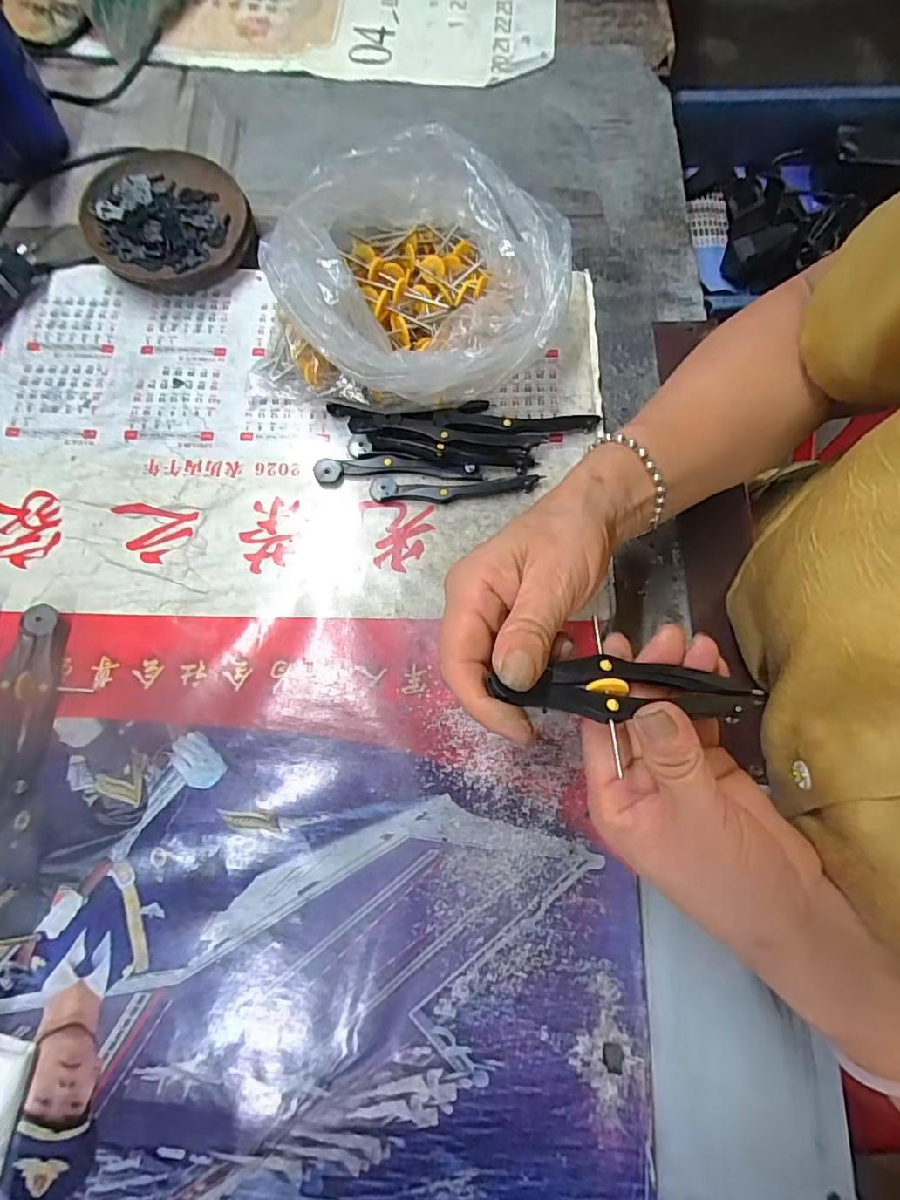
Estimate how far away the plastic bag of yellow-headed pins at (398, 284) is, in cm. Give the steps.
Edge pixels: (259, 266), (572, 266)
Physical size ≈ 20.9 cm
Size in the image = 572 - 259 = 313 px
Focal length ≈ 540 px
Distance = focal length × physical size / size in the image = 540 × 20.9 / 313 = 36.1 cm
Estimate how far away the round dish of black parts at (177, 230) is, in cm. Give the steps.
Edge pixels: (78, 222), (254, 222)
Physical size ≈ 13.5 cm
Size in the image = 254 - 78 = 176 px
Distance = focal length × physical size / size in the image = 540 × 13.5 / 176 = 41.4 cm
